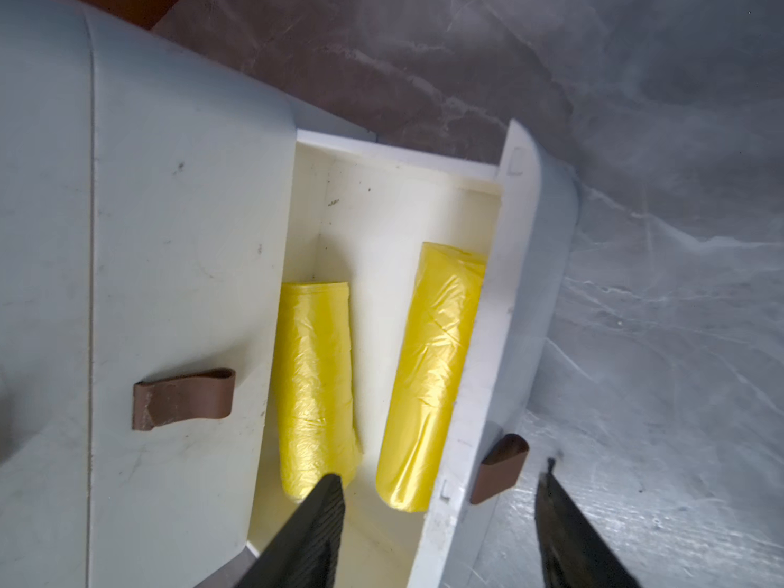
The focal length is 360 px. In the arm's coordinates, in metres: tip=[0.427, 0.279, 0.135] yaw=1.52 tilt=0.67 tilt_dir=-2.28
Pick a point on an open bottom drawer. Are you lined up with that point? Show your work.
Open bottom drawer: at (494, 321)
Going straight down, the gripper lands at: (554, 377)
Error right in the picture ≈ 0.000 m
Error up in the picture ≈ 0.039 m
Picture right, in the arm's axes = (cos(yaw), sin(yaw)) = (cos(1.52), sin(1.52)) = (0.051, 0.999)
Picture up, in the arm's axes = (-sin(yaw), cos(yaw)) = (-0.999, 0.051)
Move = error right * picture right + error up * picture up = 0.000 * (0.051, 0.999) + 0.039 * (-0.999, 0.051) = (-0.039, 0.002) m
Goal = tip + move = (0.427, 0.279) + (-0.039, 0.002) = (0.388, 0.281) m
Length of the move = sqrt((-0.039)^2 + 0.002^2) = 0.039 m
Lined up (within 0.02 m)? 0.039 >= 0.02, so no
